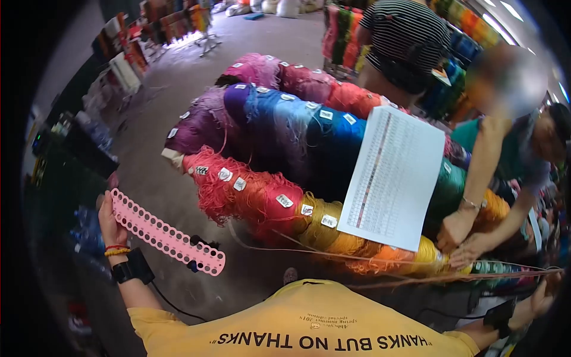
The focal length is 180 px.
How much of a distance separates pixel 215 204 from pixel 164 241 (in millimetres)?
142

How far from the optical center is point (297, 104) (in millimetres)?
398

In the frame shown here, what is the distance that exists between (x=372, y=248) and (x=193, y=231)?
54.43 inches

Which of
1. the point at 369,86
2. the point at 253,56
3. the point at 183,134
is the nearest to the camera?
the point at 183,134

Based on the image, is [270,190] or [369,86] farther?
[369,86]

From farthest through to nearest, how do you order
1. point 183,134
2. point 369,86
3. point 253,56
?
point 369,86, point 253,56, point 183,134

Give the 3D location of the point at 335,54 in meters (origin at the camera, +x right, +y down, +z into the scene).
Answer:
(0.331, -1.206, 1.391)

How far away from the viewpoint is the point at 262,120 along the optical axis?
1.351ft

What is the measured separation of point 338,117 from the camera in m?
0.386

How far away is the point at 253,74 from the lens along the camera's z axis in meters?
0.486

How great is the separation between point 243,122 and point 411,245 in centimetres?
50.4

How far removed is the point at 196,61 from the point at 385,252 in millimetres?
3037

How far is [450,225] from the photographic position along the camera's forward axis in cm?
32.9

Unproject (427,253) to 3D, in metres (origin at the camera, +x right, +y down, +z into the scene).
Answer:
(0.310, 0.172, 0.343)

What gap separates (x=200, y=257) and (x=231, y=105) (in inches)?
14.14

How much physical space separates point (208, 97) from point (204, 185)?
22.8cm

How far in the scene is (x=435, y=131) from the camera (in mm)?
344

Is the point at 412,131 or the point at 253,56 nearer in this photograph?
the point at 412,131

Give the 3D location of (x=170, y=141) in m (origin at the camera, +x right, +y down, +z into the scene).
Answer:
(-0.299, -0.096, 0.339)

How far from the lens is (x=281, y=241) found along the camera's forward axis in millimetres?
905

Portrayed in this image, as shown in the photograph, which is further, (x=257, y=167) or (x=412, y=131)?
(x=257, y=167)

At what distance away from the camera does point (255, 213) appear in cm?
38.2

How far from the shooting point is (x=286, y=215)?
1.165ft
